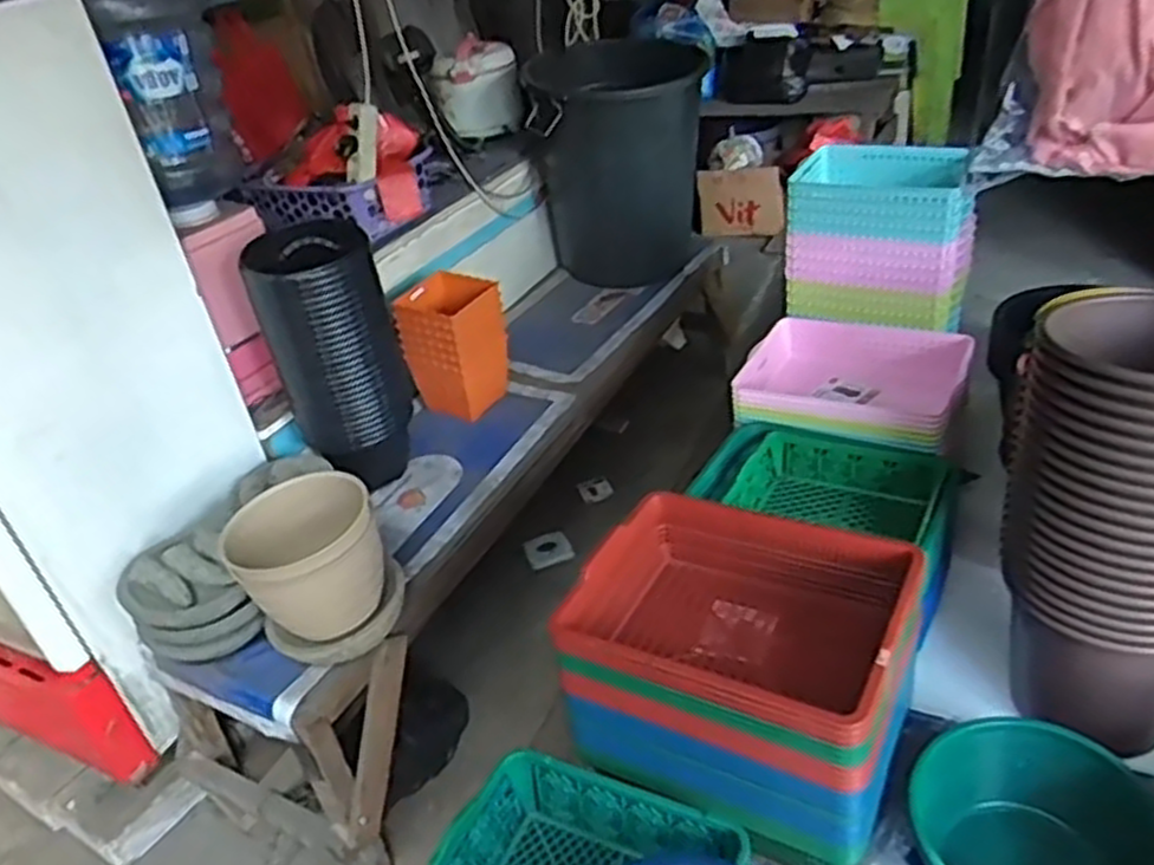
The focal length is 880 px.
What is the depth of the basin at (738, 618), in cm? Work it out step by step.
Edges: (591, 557), (907, 665)
True span ≈ 41.7 cm
Span in pixels = √((907 − 591)² + (665 − 557)²) = 334 px
Distance = focal length × true span / span in pixels = 880 × 41.7 / 334 = 109.9 cm
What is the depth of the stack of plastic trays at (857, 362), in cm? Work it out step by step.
Edges: (741, 368), (963, 388)
True span ≈ 38.1 cm
Span in pixels = √((963 − 741)² + (388 − 368)²) = 223 px
Distance = focal length × true span / span in pixels = 880 × 38.1 / 223 = 150.3 cm
